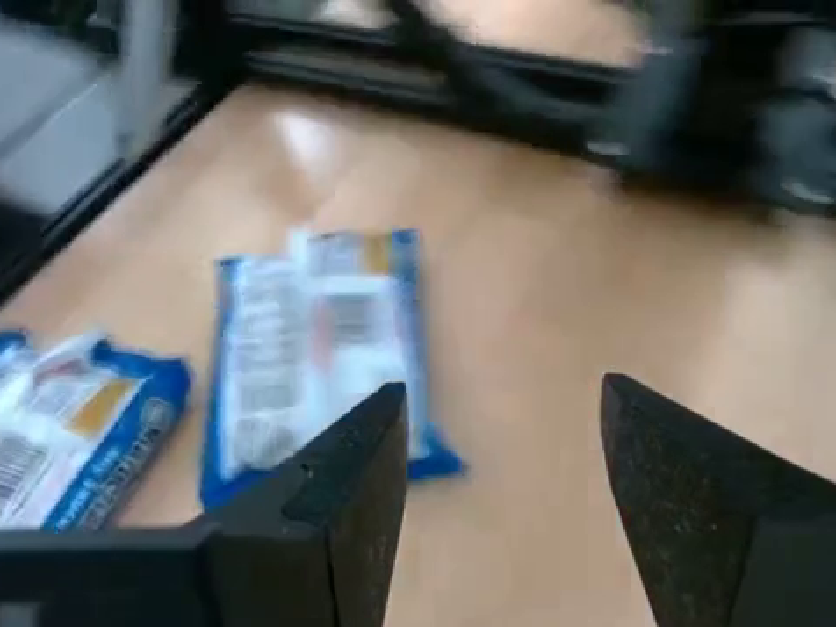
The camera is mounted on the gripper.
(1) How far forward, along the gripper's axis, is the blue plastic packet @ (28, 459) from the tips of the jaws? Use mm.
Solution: Around 103 mm
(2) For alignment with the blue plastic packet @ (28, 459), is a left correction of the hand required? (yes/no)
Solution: Yes
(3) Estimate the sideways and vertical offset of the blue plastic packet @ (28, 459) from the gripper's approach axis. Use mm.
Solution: Left by 186 mm, down by 82 mm
